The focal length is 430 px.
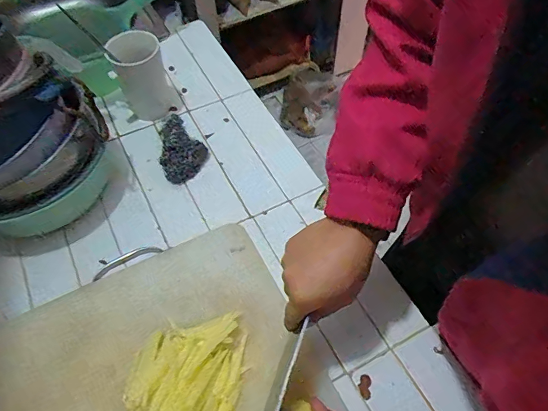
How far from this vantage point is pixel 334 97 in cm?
164.3

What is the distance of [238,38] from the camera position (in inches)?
64.85

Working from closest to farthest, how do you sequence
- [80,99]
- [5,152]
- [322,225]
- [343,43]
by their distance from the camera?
[322,225], [5,152], [80,99], [343,43]

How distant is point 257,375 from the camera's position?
46.9cm

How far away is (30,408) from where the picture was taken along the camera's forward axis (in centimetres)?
46.4

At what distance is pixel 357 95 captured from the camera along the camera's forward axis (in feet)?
1.27

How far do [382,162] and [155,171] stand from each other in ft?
1.28

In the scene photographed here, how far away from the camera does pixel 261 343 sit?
0.49m

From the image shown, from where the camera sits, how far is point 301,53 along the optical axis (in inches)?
69.37

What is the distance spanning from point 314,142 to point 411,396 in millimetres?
1252

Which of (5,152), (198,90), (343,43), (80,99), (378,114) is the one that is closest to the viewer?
(378,114)

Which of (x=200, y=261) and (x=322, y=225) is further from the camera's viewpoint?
(x=200, y=261)

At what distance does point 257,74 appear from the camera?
1738 mm

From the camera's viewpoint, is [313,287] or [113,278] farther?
[113,278]

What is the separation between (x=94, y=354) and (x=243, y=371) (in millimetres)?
176

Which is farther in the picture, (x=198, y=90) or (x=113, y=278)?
(x=198, y=90)

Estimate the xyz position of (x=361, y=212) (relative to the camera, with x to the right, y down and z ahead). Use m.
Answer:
(0.079, 0.006, 0.384)

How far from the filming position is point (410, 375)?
48.6 cm

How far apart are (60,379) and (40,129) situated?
286mm

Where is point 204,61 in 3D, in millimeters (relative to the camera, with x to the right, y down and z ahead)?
(-131, -269, 798)

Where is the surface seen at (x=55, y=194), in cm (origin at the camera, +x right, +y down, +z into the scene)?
(-27.2, -1.4, 53.0)

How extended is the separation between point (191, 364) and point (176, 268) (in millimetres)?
137

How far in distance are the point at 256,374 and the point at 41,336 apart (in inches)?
10.10
